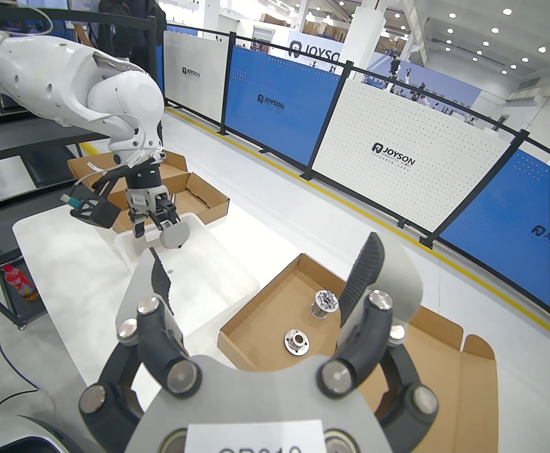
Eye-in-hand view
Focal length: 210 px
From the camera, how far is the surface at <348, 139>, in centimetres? approximately 184.9 centimetres
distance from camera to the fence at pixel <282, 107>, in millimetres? approximately 2121 millimetres
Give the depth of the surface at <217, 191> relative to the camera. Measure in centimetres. approximately 69.5 centimetres
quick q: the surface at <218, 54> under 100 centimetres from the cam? no
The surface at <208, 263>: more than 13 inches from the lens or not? yes
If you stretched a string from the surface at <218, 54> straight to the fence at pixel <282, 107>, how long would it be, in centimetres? approximately 105.9 centimetres
